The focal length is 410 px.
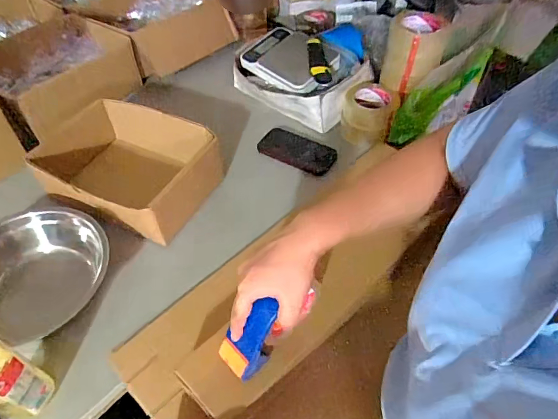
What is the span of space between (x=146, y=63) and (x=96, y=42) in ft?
0.45

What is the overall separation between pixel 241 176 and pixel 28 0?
3.312ft

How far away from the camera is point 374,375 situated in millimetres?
557

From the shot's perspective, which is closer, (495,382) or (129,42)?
(495,382)

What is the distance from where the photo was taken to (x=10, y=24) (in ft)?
4.00

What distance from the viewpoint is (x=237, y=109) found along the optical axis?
1.01 m

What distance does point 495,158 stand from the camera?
1.069 ft

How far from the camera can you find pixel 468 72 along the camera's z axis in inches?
31.22

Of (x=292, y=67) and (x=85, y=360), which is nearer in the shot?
(x=85, y=360)

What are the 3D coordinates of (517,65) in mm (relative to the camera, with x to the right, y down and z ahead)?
(425, -257, 755)

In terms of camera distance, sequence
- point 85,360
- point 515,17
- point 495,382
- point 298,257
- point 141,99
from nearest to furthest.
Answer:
point 495,382
point 298,257
point 85,360
point 515,17
point 141,99

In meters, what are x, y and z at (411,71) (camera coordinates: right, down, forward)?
(0.261, -0.272, 0.824)

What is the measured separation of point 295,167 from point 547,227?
0.61 meters

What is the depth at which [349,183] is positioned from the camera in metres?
0.83

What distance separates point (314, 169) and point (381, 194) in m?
0.41

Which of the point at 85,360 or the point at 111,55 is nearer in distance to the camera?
the point at 85,360

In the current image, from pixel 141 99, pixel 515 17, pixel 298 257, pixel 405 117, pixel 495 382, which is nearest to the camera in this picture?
pixel 495 382

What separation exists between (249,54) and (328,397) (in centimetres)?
74.7

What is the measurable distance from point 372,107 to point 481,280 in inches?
25.38

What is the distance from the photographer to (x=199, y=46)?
109.6 cm

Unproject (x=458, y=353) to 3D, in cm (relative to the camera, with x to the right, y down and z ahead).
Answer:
(12.7, 10.2, 29.0)

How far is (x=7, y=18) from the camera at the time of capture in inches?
49.24

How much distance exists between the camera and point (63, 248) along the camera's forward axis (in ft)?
2.29
